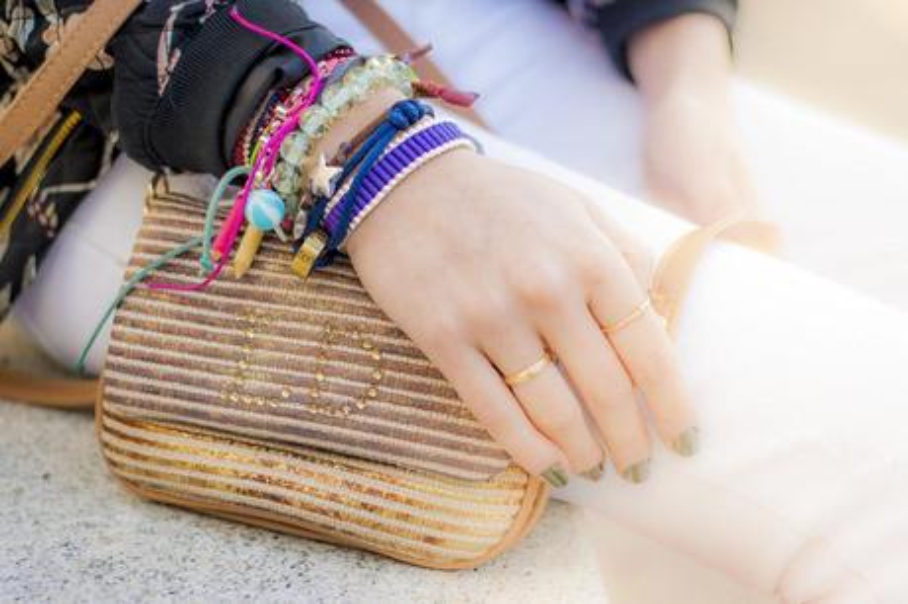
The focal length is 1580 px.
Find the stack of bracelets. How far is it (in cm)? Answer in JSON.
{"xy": [306, 174], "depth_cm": 55.2}
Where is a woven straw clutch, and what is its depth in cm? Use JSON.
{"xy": [299, 409], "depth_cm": 54.9}
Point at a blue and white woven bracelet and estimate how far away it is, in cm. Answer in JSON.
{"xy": [395, 170], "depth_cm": 53.8}
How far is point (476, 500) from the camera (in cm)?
54.5
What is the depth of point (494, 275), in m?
0.519
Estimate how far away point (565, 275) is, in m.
0.514
